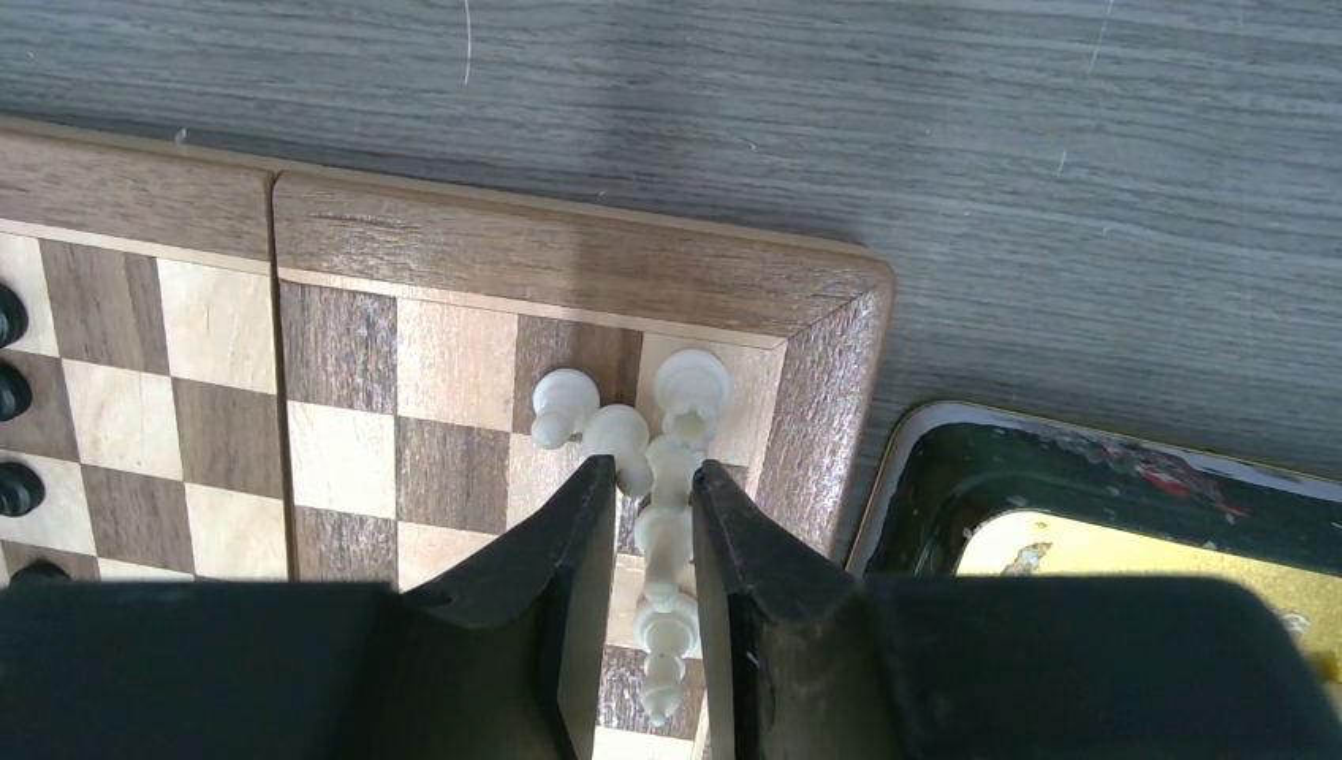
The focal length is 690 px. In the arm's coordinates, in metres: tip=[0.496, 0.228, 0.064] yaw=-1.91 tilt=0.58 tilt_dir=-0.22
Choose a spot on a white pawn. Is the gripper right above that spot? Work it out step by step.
White pawn: at (565, 399)
Going straight down, the gripper lands at: (653, 451)
Offset right in the picture ~ -0.021 m
Offset up in the picture ~ 0.012 m
Picture right, in the arm's axes = (cos(yaw), sin(yaw)) = (cos(-1.91), sin(-1.91)) = (-0.333, -0.943)
Picture up, in the arm's axes = (-sin(yaw), cos(yaw)) = (0.943, -0.333)
Move = offset right * picture right + offset up * picture up = -0.021 * (-0.333, -0.943) + 0.012 * (0.943, -0.333) = (0.018, 0.016) m
Goal = tip + move = (0.496, 0.228) + (0.018, 0.016) = (0.514, 0.244) m
Length of the move = sqrt(0.018**2 + 0.016**2) = 0.024 m
Lined up (within 0.02 m)? 0.024 >= 0.02, so no
